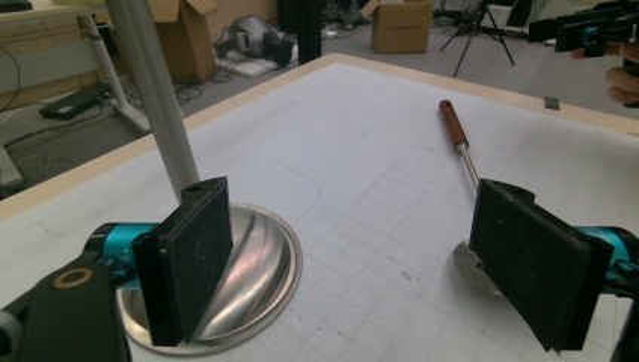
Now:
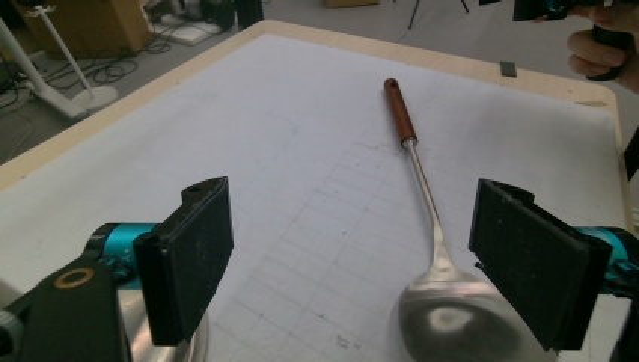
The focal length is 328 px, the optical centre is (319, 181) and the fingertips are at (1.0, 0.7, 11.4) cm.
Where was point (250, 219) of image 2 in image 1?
[331, 190]
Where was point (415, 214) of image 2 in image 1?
[465, 199]
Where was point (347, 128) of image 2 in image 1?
[407, 135]
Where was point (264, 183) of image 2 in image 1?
[340, 167]
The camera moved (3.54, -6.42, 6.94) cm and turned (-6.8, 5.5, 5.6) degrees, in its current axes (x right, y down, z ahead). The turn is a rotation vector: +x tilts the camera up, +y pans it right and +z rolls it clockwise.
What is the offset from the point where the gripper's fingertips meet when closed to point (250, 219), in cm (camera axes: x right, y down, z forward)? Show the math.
Match in image 1: (331, 190)
Lens distortion: small
With the camera's turn undone = (331, 190) rotated by (6.8, -5.5, -5.6) degrees = (298, 151)
Parallax in y = 151 − 219 = -68 px
Pixels from centre = 151 − 181 = -30 px
Depth = (focal length × move down − pixels from centre × move ahead) ÷ parallax = (328 × (-6.42) − (-30) × 6.94) ÷ (-68) = (-2105.76 − (-208.2)) ÷ (-68) = -1897.56 ÷ (-68) = 27.9 cm
Right of the camera = (x − centre x) × depth ÷ focal length = (250 − 319) × 27.9 ÷ 328 = -5.9 cm
Down from the camera = (y − centre y) × depth ÷ focal length = (219 − 181) × 27.9 ÷ 328 = 3.2 cm
Offset = (right, down, depth) − fingertips = (-5.9, 3.2, 27.9) − (1.0, 0.7, 11.4) = (-6.9, 2.5, 16.5) cm
Between the fingers? no
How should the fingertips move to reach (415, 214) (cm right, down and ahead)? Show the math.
Match in image 1: (465, 199)
Lens distortion: small
With the camera's turn undone = (465, 199) rotated by (6.8, -5.5, -5.6) degrees = (428, 148)
Parallax in y = 148 − 214 = -66 px
Pixels from centre = 148 − 181 = -33 px
Depth = (focal length × move down − pixels from centre × move ahead) ÷ parallax = (328 × (-6.42) − (-33) × 6.94) ÷ (-66) = (-2105.76 − (-229.02)) ÷ (-66) = -1876.74 ÷ (-66) = 28.4 cm
Right of the camera = (x − centre x) × depth ÷ focal length = (415 − 319) × 28.4 ÷ 328 = 8.3 cm
Down from the camera = (y − centre y) × depth ÷ focal length = (214 − 181) × 28.4 ÷ 328 = 2.9 cm
Offset = (right, down, depth) − fingertips = (8.3, 2.9, 28.4) − (1.0, 0.7, 11.4) = (7.3, 2.2, 17.0) cm
Between the fingers? no
